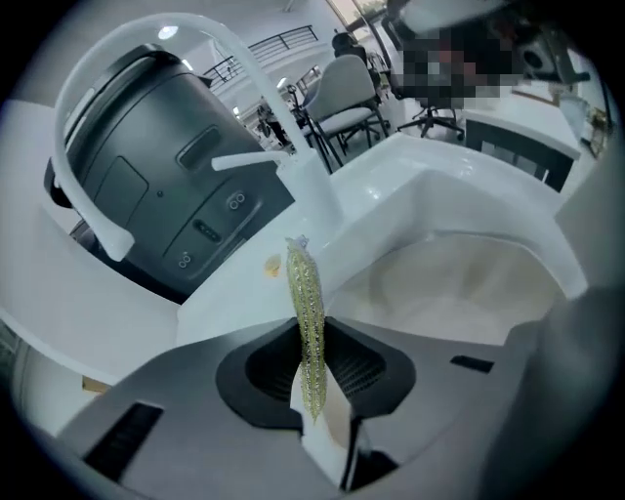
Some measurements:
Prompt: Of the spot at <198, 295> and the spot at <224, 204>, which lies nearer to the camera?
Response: spot at <198, 295>

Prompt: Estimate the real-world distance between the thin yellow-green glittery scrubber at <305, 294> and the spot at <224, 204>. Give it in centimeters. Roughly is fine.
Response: 37

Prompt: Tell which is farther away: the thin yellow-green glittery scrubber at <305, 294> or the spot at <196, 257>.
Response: spot at <196, 257>

